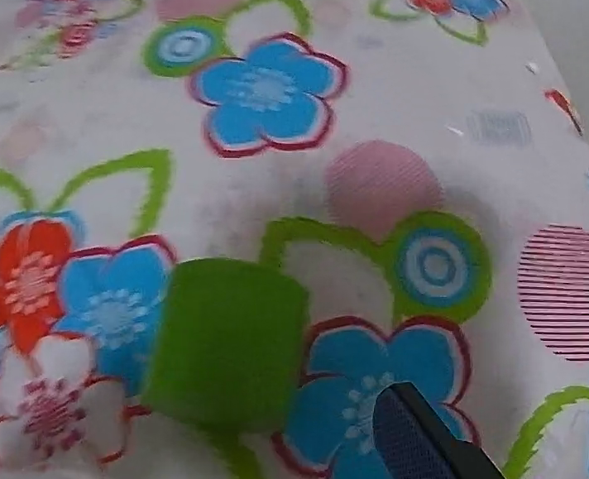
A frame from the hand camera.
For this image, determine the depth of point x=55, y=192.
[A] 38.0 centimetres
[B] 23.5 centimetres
B
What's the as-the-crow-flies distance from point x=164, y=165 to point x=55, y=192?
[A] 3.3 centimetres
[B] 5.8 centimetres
B
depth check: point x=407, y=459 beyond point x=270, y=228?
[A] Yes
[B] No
B
